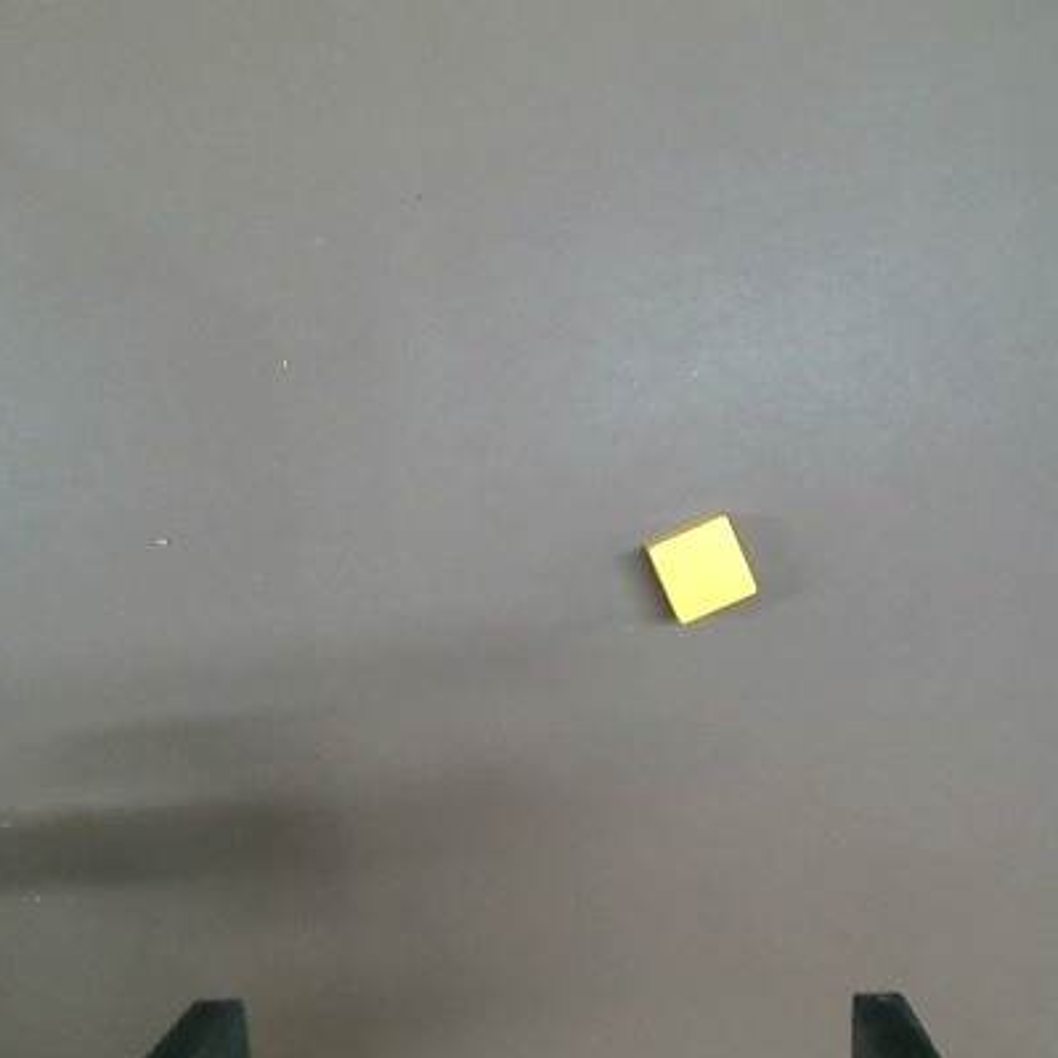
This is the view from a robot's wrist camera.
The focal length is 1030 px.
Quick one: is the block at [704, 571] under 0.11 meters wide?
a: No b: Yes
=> b
